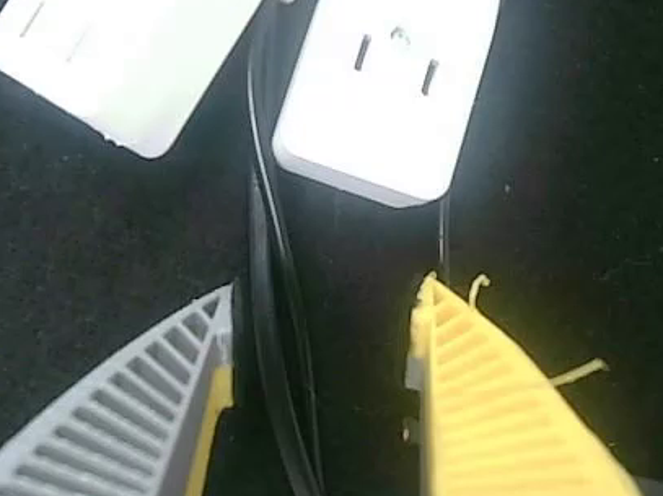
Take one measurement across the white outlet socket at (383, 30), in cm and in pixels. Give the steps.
Real size ≈ 3.1 cm
Endpoints: (316, 8), (485, 64)
Size in pixels = √((485 − 316)² + (64 − 8)²) = 178 px
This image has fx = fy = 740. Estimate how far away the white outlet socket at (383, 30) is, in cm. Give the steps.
Distance = focal length × real size ÷ size in pixels = 740 × 3.1 ÷ 178 = 12.9 cm
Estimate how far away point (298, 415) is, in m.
0.14
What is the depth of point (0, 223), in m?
0.14
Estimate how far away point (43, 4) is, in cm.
11.9
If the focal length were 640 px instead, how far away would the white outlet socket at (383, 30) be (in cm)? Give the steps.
Distance = focal length × real size ÷ size in pixels = 640 × 3.1 ÷ 178 = 11.1 cm
